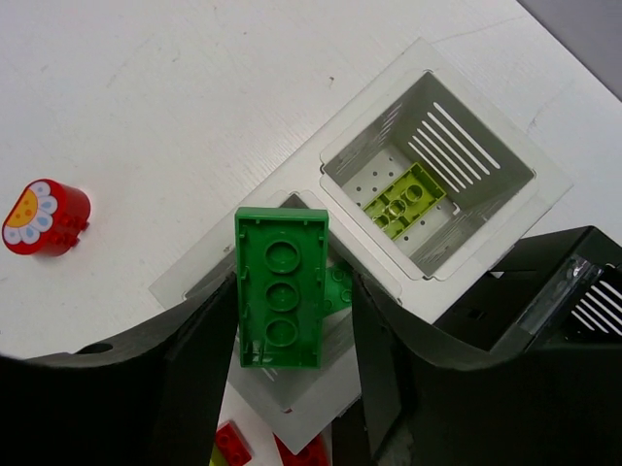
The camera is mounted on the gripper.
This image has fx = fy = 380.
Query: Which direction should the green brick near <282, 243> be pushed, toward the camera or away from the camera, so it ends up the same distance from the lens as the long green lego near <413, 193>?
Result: away from the camera
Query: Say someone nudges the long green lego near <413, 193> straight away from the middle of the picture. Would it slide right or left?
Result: right
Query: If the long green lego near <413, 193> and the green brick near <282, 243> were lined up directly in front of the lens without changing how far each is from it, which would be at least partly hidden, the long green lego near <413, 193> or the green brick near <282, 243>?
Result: the long green lego
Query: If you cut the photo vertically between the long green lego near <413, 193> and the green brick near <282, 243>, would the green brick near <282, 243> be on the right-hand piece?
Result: no
